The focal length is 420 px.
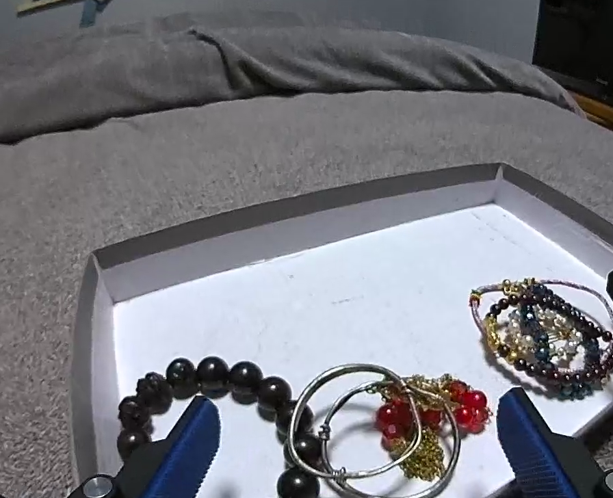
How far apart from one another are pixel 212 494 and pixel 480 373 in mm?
125

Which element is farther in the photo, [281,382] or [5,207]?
[5,207]

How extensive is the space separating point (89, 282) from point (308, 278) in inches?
4.74

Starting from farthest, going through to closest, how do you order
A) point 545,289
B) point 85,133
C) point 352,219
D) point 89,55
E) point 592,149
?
point 89,55 → point 85,133 → point 592,149 → point 352,219 → point 545,289

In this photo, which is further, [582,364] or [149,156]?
[149,156]

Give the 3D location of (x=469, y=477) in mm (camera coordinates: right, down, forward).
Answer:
(58, 83, 128)

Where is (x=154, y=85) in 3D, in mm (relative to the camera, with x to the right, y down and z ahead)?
(-247, -264, 612)

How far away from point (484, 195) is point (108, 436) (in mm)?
293

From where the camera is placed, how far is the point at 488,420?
14.7cm

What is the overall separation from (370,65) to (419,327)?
0.613m

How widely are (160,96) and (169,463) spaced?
64.0cm

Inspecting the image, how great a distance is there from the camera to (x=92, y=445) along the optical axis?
0.393ft

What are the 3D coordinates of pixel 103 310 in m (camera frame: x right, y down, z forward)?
(-0.108, 0.030, 0.203)

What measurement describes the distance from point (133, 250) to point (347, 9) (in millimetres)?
2379

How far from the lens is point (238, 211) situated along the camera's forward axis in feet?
0.777

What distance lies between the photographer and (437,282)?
0.229 meters

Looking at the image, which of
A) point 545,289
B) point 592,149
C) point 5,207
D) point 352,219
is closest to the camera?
point 545,289

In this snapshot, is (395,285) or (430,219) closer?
(395,285)

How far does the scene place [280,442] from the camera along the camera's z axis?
149 millimetres

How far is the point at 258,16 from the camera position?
1121mm

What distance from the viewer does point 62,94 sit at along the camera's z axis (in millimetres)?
575

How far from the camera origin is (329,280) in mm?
236

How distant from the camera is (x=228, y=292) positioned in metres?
0.230
